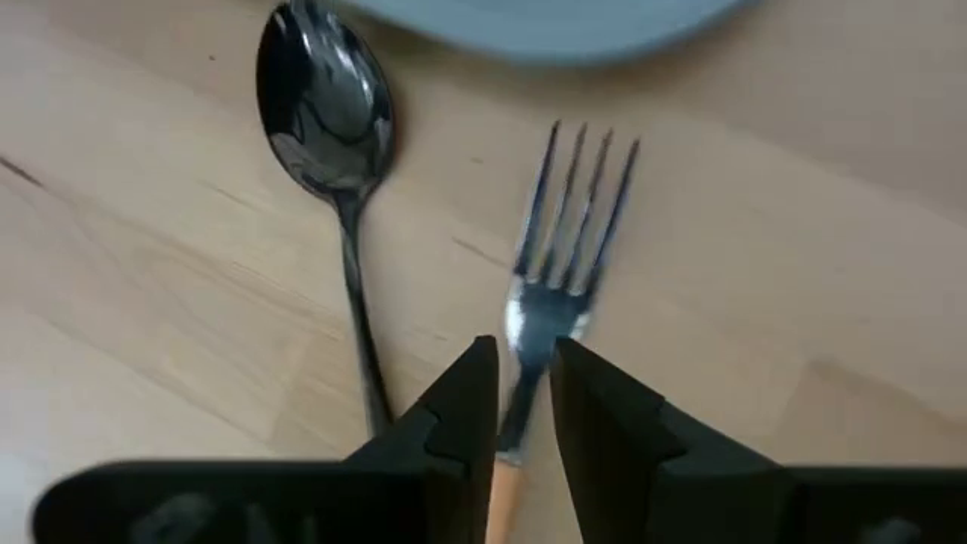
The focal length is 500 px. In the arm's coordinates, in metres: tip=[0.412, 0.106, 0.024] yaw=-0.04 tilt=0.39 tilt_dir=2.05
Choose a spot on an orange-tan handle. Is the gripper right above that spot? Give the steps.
Orange-tan handle: at (508, 475)
Spot straight below the gripper: (542, 335)
Error right in the image: about -0.009 m
Error up in the image: about -0.042 m
Image right, in the arm's axes = (cos(yaw), sin(yaw)) = (cos(-0.04), sin(-0.04)) = (0.999, -0.040)
Image up, in the arm's axes = (-sin(yaw), cos(yaw)) = (0.040, 0.999)
Move = error right * image right + error up * image up = -0.009 * (0.999, -0.040) + (-0.042) * (0.040, 0.999) = (-0.011, -0.042) m
New position = tip + move = (0.412, 0.106) + (-0.011, -0.042) = (0.401, 0.064) m
Distance to move = sqrt((-0.011)^2 + (-0.042)^2) = 0.043 m
Lined up (within 0.02 m)? 0.043 >= 0.02, so no
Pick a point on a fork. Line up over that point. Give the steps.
Fork: at (552, 296)
Spot straight below the gripper: (542, 335)
Error right in the image: about 0.003 m
Error up in the image: about 0.011 m
Image right, in the arm's axes = (cos(yaw), sin(yaw)) = (cos(-0.04), sin(-0.04)) = (0.999, -0.040)
Image up, in the arm's axes = (-sin(yaw), cos(yaw)) = (0.040, 0.999)
Move = error right * image right + error up * image up = 0.003 * (0.999, -0.040) + 0.011 * (0.040, 0.999) = (0.003, 0.011) m
New position = tip + move = (0.412, 0.106) + (0.003, 0.011) = (0.415, 0.117) m
Distance to move = sqrt(0.003^2 + 0.011^2) = 0.011 m
Lined up already (within 0.02 m)? 0.011 < 0.02, so yes
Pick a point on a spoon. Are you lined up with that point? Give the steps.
Spoon: at (324, 95)
Spot straight below the gripper: (542, 335)
Error right in the image: about -0.061 m
Error up in the image: about 0.069 m
Image right, in the arm's axes = (cos(yaw), sin(yaw)) = (cos(-0.04), sin(-0.04)) = (0.999, -0.040)
Image up, in the arm's axes = (-sin(yaw), cos(yaw)) = (0.040, 0.999)
Move = error right * image right + error up * image up = -0.061 * (0.999, -0.040) + 0.069 * (0.040, 0.999) = (-0.058, 0.071) m
New position = tip + move = (0.412, 0.106) + (-0.058, 0.071) = (0.354, 0.177) m
Distance to move = sqrt((-0.058)^2 + 0.071^2) = 0.092 m
Lined up (within 0.02 m)? 0.092 >= 0.02, so no
